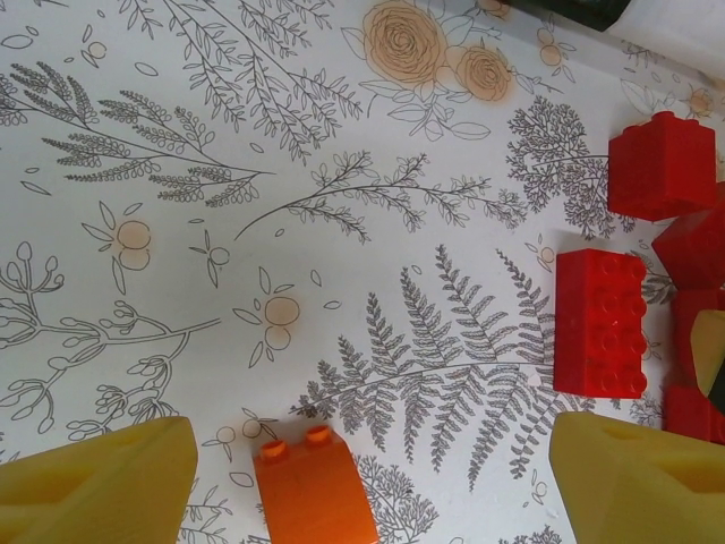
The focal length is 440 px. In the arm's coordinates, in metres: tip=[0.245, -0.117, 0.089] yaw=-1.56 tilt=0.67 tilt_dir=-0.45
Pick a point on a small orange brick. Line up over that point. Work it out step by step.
Small orange brick: pixel (314, 487)
Going straight down, the gripper lands at: (304, 392)
Offset right in the picture ≈ -0.001 m
Offset up in the picture ≈ -0.027 m
Picture right, in the arm's axes = (cos(yaw), sin(yaw)) = (cos(-1.56), sin(-1.56)) = (0.011, -1.000)
Picture up, in the arm's axes = (-sin(yaw), cos(yaw)) = (1.000, 0.011)
Move = offset right × picture right + offset up × picture up = -0.001 × (0.011, -1.000) + (-0.027) × (1.000, 0.011) = (-0.027, 0.001) m
New position = tip + move = (0.245, -0.117) + (-0.027, 0.001) = (0.218, -0.116) m
Distance to move = √((-0.027)² + 0.001²) = 0.027 m
Lined up before moving (within 0.02 m)? 0.027 ≥ 0.02, so no
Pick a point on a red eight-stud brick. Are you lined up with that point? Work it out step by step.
Red eight-stud brick: pixel (600, 323)
Going straight down, the gripper lands at: (304, 392)
Offset right in the picture ≈ 0.124 m
Offset up in the picture ≈ 0.025 m
Picture right, in the arm's axes = (cos(yaw), sin(yaw)) = (cos(-1.56), sin(-1.56)) = (0.011, -1.000)
Picture up, in the arm's axes = (-sin(yaw), cos(yaw)) = (1.000, 0.011)
Move = offset right × picture right + offset up × picture up = 0.124 × (0.011, -1.000) + 0.025 × (1.000, 0.011) = (0.026, -0.124) m
New position = tip + move = (0.245, -0.117) + (0.026, -0.124) = (0.271, -0.241) m
Distance to move = √(0.026² + (-0.124)²) = 0.127 m
Lined up (within 0.02 m)? 0.127 ≥ 0.02, so no
